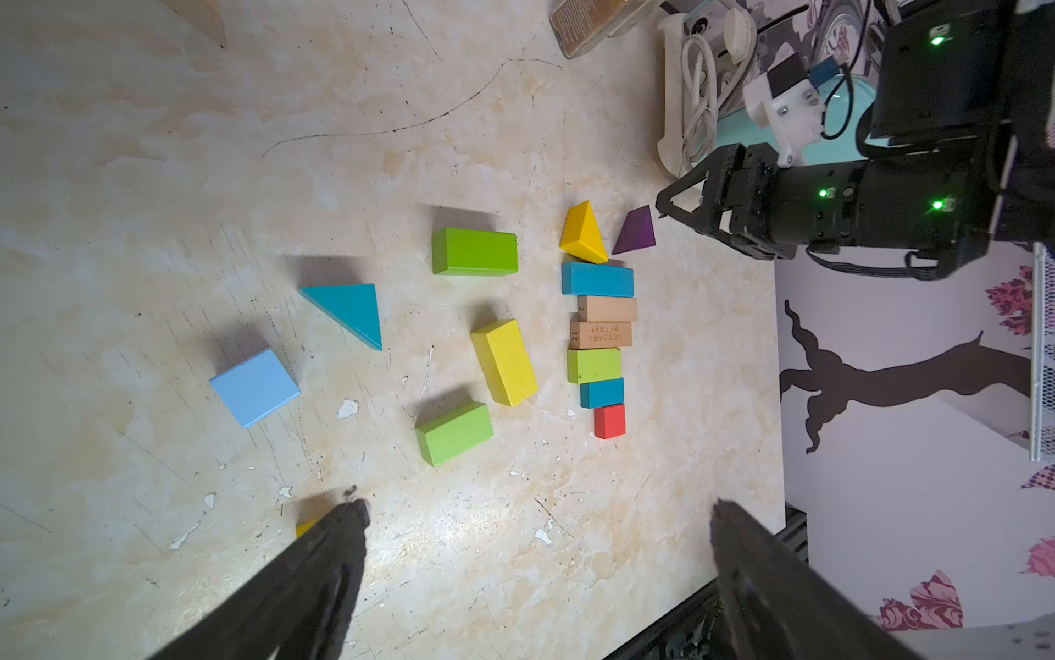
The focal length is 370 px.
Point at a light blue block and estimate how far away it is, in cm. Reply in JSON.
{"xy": [584, 278], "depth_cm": 35.9}
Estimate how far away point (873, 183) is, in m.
0.24
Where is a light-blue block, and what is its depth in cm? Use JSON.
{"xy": [254, 386], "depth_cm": 19.6}
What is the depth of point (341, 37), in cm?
25.6
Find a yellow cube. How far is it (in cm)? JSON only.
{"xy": [500, 347], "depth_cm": 28.4}
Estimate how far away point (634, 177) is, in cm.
43.3
